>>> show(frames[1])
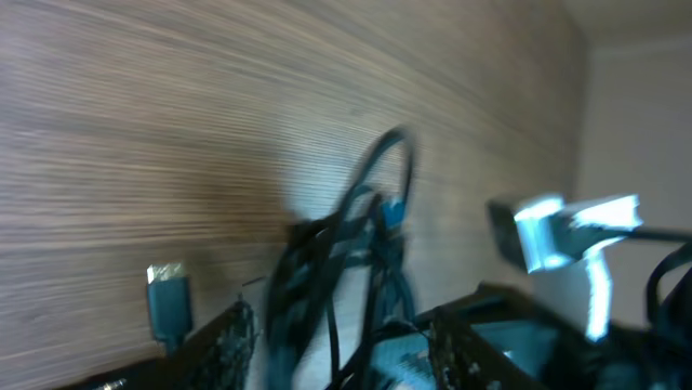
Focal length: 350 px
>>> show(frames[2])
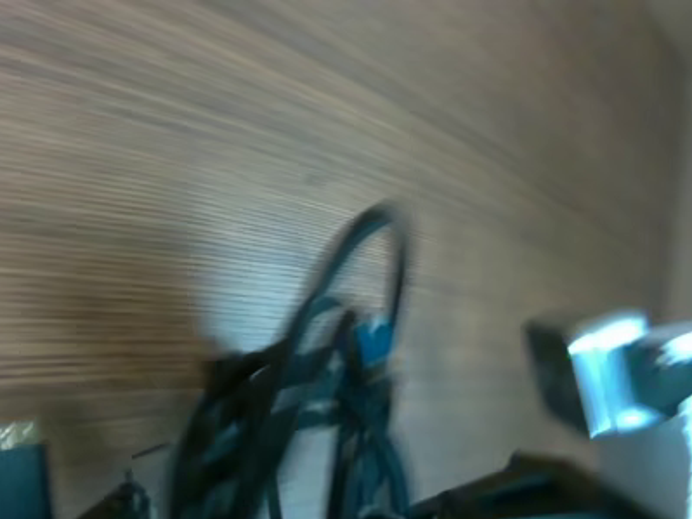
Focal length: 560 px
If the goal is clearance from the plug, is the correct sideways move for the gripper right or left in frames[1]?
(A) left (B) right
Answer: (B) right
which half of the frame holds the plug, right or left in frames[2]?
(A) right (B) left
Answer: (B) left
